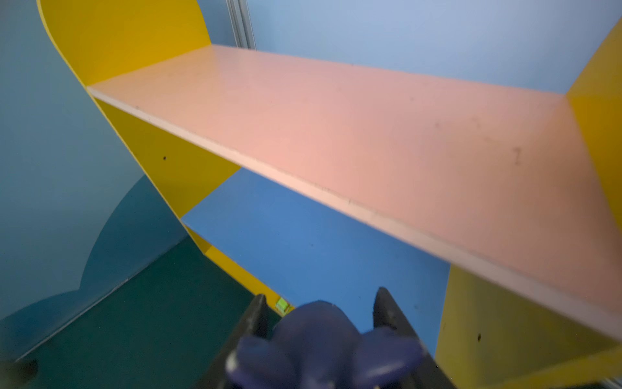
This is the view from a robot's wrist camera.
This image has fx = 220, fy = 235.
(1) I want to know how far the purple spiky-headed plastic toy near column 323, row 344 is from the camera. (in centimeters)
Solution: 6.6 centimetres
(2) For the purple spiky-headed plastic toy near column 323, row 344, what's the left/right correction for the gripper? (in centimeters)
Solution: right 0.3 centimetres
